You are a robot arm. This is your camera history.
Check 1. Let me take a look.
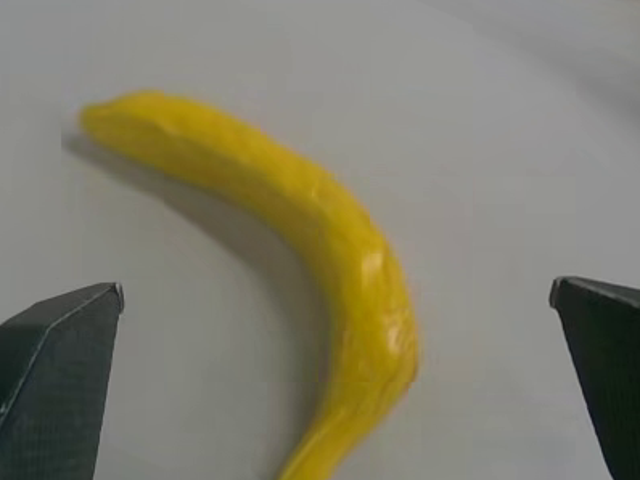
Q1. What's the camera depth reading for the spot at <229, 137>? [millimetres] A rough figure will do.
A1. 201mm

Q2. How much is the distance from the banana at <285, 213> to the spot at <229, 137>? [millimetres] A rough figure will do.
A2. 31mm

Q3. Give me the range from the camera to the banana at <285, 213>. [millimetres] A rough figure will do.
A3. 200mm

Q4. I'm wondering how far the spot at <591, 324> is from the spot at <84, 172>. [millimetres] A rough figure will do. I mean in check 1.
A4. 172mm

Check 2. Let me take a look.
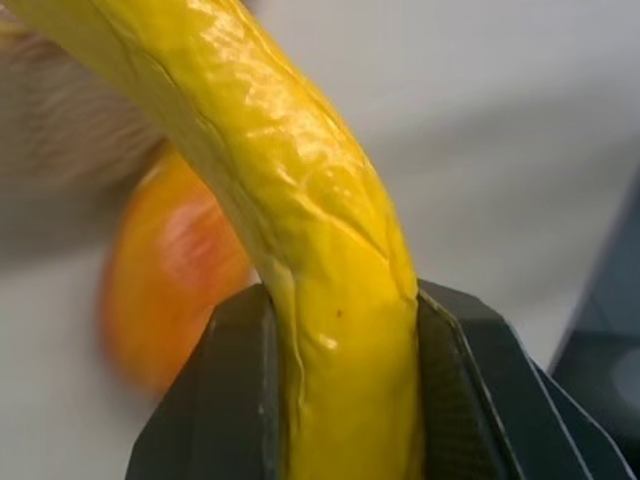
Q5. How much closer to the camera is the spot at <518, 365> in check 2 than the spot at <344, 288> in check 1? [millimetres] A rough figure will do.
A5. 113mm

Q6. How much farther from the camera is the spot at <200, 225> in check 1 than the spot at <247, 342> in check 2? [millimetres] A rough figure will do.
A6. 134mm

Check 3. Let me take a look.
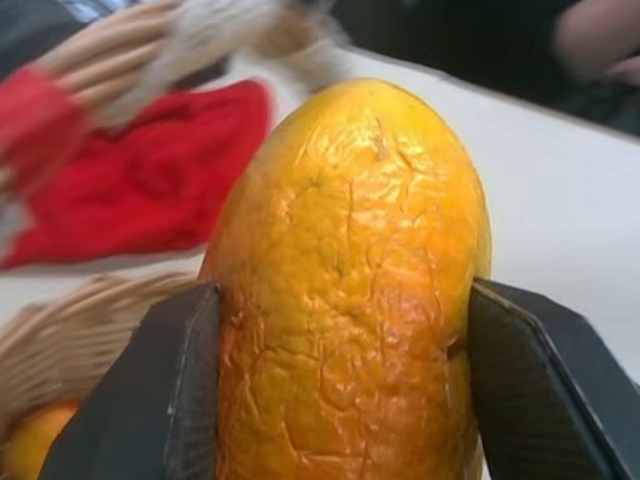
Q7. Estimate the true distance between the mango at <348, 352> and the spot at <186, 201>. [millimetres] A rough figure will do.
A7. 406mm

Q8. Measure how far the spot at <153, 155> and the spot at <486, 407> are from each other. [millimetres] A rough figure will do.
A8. 455mm

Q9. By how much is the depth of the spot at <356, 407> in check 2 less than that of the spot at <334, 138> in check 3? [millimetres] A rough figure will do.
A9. 21mm

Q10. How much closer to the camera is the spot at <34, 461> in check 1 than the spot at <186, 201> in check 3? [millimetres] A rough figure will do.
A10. 411mm

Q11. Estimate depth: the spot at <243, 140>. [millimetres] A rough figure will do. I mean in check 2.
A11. 84mm

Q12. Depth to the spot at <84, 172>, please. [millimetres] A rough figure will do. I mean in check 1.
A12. 212mm

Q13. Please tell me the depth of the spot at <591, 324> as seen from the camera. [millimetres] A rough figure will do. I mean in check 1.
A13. 94mm

